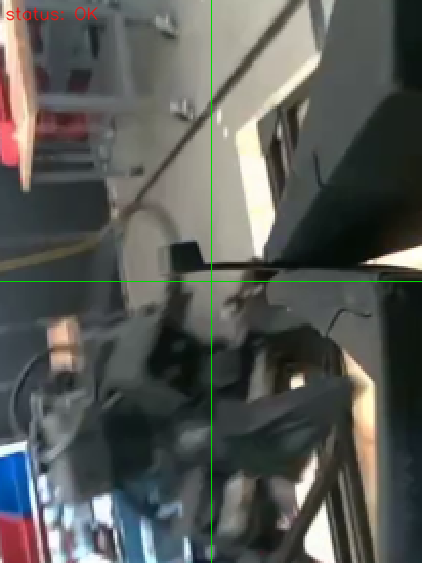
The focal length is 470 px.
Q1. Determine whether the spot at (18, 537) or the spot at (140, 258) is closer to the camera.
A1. spot at (18, 537)

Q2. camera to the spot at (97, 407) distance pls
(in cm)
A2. 30.1

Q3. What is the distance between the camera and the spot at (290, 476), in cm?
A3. 25.3

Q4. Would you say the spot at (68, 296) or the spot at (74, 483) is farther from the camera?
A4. spot at (68, 296)

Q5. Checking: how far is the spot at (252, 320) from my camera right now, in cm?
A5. 28.7

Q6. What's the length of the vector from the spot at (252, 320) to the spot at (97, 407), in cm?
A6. 11.7

